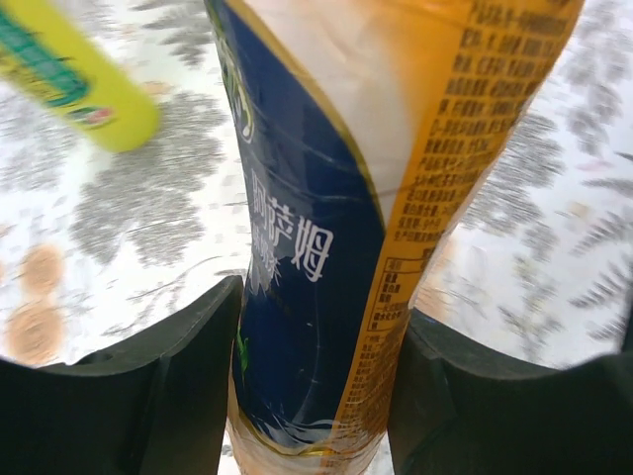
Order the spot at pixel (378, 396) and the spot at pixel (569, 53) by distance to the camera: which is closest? The spot at pixel (378, 396) is in front.
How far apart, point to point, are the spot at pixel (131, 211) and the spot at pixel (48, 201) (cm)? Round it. It's about 6 centimeters.
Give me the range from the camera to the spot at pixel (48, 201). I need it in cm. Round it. About 26 centimeters.
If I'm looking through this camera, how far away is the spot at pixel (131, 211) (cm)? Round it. Approximately 25 centimeters.
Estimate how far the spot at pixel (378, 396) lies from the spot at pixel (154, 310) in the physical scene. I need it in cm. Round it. Straight line: 19 centimeters.
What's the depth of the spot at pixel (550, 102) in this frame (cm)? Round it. Approximately 24 centimeters.
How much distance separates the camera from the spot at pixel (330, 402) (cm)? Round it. Maybe 9 centimeters.
